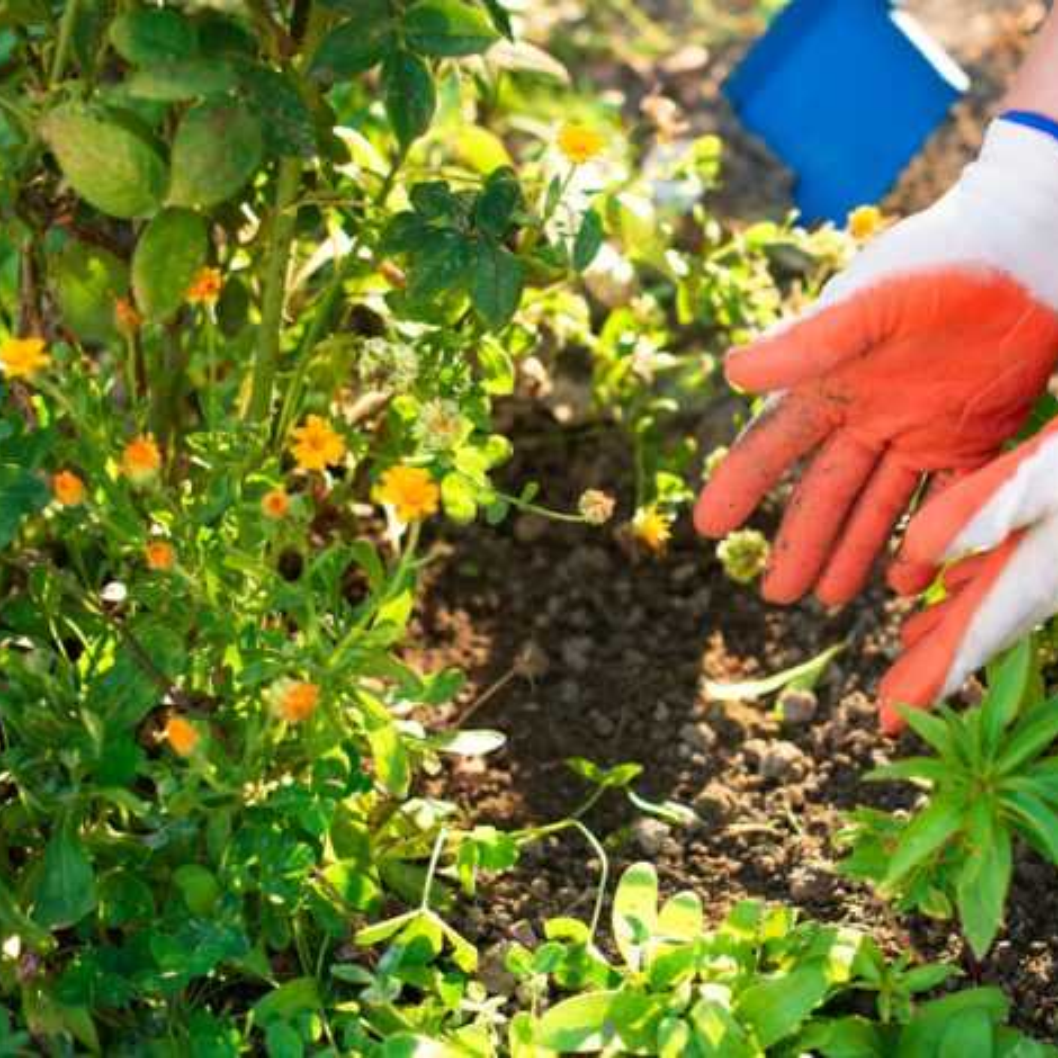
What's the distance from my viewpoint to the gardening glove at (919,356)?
From where the picture was taken, the gardening glove at (919,356) is about 1.40 meters away.
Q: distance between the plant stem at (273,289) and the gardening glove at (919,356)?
Measured in 3D, the distance from the plant stem at (273,289) to the gardening glove at (919,356) is 0.29 meters.
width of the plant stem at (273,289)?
The span of the plant stem at (273,289) from edge to edge is 0.01 meters.
